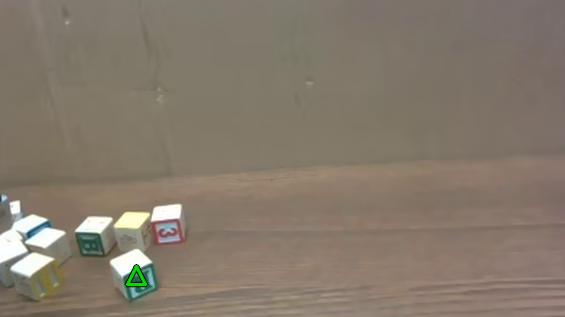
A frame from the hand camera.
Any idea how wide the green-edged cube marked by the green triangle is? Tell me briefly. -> Probably around 3.4 cm.
